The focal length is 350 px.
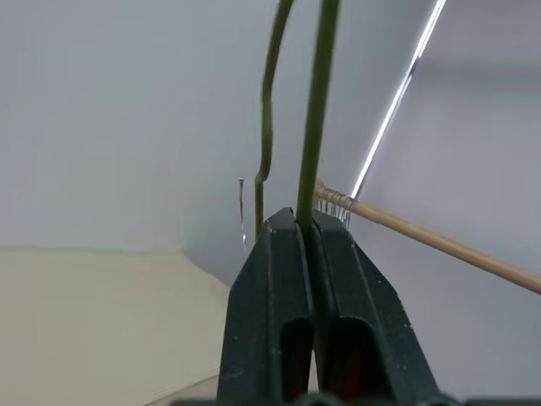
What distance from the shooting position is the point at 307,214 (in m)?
0.084

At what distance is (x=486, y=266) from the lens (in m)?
0.659

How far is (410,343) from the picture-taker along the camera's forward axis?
0.061 m

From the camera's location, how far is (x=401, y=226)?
2.353 feet

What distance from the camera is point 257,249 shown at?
0.253ft

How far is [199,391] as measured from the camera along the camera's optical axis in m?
0.443

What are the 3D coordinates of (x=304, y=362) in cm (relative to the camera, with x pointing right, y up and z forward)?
(0.6, -3.0, 6.6)

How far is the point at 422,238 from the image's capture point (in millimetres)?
699

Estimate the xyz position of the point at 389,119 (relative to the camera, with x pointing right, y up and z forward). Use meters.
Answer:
(0.391, 0.277, 1.160)

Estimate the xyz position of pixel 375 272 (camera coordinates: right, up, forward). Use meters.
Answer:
(0.020, -0.014, 0.069)

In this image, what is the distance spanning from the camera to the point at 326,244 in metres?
0.073

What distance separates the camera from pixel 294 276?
67 mm

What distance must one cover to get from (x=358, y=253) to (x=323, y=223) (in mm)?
12
